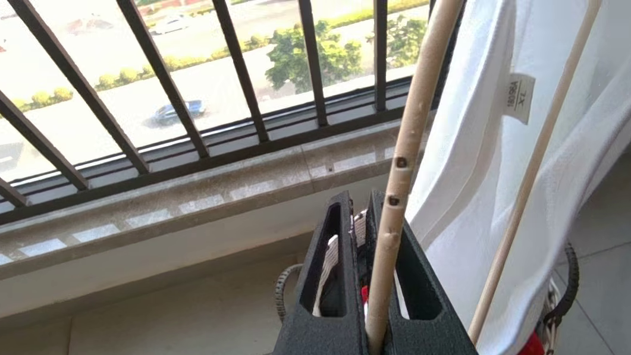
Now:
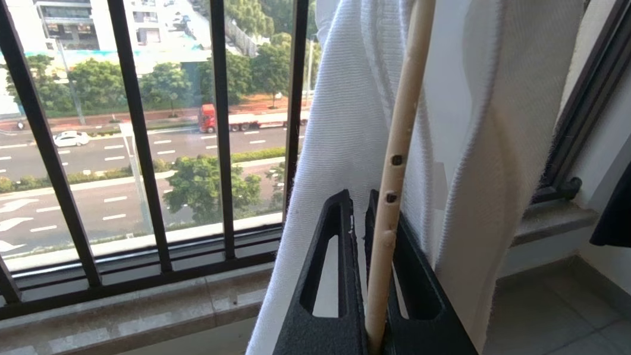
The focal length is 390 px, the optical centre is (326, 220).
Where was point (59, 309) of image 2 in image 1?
[180, 179]
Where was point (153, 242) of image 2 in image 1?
[248, 115]
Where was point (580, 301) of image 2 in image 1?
out of view
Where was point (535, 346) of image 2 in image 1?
out of view
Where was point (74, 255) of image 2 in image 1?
[183, 131]
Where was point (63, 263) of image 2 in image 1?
[176, 138]
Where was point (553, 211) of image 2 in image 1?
out of view
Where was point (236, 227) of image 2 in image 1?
[326, 94]
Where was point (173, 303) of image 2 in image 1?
[273, 171]
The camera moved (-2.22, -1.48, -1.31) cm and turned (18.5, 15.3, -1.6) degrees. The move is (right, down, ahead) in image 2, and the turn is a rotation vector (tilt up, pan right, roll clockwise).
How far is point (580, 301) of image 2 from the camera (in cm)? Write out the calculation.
In image 1: out of view, so can't triangulate
Depth ~ 123.2 cm
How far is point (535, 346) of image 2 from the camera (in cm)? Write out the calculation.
In image 1: out of view, so can't triangulate
Depth ~ 108.5 cm
